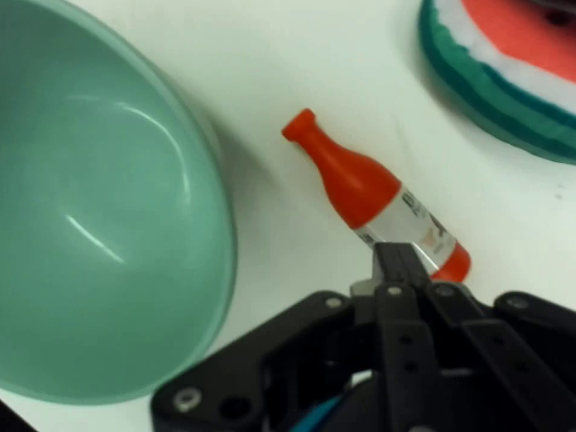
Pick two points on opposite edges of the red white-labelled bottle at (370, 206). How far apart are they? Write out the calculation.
Physical size ~ 3.1 cm
Edge pixels: (350, 227), (398, 179)
Apparent size = sqrt((398 - 350)**2 + (227 - 179)**2) = 68 px
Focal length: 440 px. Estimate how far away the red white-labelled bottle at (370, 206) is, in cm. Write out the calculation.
Depth = focal length * physical size / apparent size = 440 * 3.1 / 68 = 20.1 cm
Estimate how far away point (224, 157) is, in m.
0.231
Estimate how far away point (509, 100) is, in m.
0.176
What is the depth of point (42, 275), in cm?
24.2
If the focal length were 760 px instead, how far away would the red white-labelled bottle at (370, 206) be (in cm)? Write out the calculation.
Depth = focal length * physical size / apparent size = 760 * 3.1 / 68 = 34.6 cm
